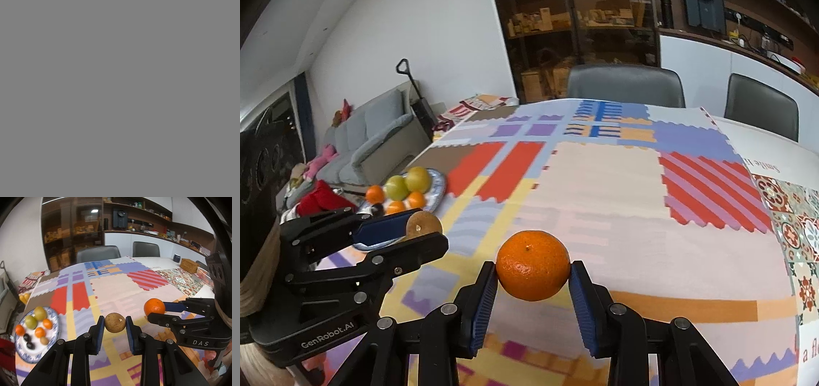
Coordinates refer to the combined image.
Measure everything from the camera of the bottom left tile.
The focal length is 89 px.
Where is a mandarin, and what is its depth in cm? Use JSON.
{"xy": [154, 306], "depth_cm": 13.9}
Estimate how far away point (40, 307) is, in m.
0.21
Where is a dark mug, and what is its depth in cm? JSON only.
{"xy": [177, 258], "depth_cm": 75.0}
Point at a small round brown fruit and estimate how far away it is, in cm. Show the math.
Pixel: (114, 324)
Edge pixels: (114, 312), (114, 333)
Span in pixels = 333 − 312 = 21 px
Real span ≈ 2.8 cm
Distance from the camera = focal length × real span ÷ span in pixels = 89 × 2.8 ÷ 21 = 11.9 cm
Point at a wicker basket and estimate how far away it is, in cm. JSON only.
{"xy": [189, 267], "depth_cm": 56.2}
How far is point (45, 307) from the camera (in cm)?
25.0
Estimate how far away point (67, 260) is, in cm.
110.1
